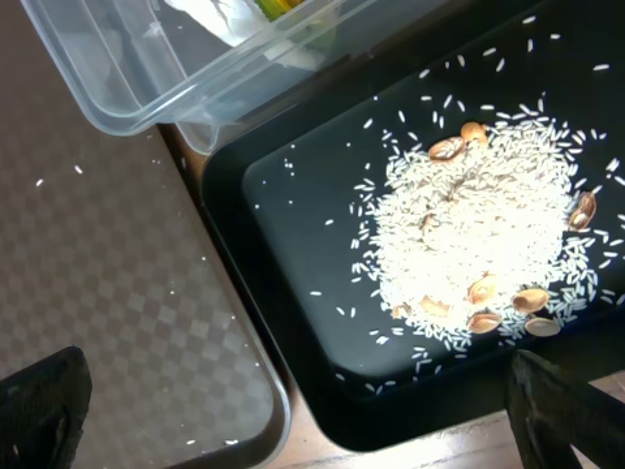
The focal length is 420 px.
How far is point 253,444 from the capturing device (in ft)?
0.95

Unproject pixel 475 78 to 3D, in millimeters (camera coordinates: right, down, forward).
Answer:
(88, -84, 232)

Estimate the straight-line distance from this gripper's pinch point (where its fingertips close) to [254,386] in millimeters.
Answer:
202

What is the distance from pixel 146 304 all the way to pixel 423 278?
7.29 inches

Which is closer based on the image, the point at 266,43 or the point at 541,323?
the point at 266,43

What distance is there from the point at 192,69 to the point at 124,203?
0.325 ft

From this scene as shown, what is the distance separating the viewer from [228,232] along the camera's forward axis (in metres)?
0.26

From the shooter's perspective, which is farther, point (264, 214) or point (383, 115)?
point (264, 214)

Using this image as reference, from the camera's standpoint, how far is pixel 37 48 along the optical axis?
0.27 meters

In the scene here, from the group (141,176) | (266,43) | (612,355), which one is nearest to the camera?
(266,43)

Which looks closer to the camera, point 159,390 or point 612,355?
point 612,355

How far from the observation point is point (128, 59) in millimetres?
240

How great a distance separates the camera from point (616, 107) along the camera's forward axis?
22.3 centimetres

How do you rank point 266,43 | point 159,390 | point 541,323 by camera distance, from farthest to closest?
point 159,390 > point 541,323 > point 266,43

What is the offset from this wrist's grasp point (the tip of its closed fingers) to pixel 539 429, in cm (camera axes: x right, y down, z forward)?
(5.0, 0.4, -0.9)

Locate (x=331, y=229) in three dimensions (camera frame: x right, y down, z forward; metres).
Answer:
(0.011, -0.003, 0.258)

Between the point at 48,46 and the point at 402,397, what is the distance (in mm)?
259

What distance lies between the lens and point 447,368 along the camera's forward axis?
10.14 inches

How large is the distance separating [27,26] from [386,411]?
34.2cm

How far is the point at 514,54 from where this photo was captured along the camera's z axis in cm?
22.7

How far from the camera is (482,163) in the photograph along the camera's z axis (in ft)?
0.78

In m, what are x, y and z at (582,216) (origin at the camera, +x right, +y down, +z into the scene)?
(0.145, -0.009, 0.232)

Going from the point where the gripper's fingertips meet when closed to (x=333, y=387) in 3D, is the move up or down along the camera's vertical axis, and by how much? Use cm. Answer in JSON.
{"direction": "down", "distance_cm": 6.3}

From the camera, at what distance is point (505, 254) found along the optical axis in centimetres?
24.2

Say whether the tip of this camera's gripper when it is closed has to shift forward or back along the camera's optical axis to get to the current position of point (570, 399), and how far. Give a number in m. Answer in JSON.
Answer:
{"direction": "back", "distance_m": 0.019}

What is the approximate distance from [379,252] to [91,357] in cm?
22.3

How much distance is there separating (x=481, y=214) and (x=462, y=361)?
88mm
